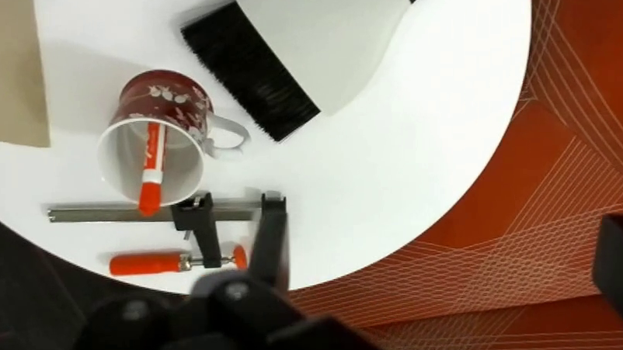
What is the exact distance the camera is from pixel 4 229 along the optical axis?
61.07 inches

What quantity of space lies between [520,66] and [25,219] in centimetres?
55.0

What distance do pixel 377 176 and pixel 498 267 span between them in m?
0.61

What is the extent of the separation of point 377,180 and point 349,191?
3.4cm

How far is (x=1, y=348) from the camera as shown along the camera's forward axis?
5.979 ft

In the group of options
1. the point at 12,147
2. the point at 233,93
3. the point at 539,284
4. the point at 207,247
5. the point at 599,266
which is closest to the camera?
the point at 599,266

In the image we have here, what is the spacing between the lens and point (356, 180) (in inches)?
24.86

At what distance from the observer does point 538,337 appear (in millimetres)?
1155

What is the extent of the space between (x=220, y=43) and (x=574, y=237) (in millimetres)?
865

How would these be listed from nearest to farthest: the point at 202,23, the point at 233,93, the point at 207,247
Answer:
the point at 202,23 → the point at 233,93 → the point at 207,247

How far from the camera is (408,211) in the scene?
26.12 inches

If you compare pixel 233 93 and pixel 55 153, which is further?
pixel 55 153

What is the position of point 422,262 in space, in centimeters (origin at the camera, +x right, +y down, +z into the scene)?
(21.9, 17.3, 111.8)

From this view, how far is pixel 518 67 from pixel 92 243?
505 millimetres

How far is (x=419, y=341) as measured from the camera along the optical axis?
1185mm

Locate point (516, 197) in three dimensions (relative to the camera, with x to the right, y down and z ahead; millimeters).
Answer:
(376, 41, 1033)

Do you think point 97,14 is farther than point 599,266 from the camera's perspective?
Yes

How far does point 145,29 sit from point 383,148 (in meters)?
0.27

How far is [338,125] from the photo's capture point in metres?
0.59

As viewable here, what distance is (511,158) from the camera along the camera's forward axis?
98.7 cm

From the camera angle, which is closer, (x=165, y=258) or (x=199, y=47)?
(x=199, y=47)

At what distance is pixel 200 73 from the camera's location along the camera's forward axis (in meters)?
0.55

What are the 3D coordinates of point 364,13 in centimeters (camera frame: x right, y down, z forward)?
(4.7, -14.1, 49.4)
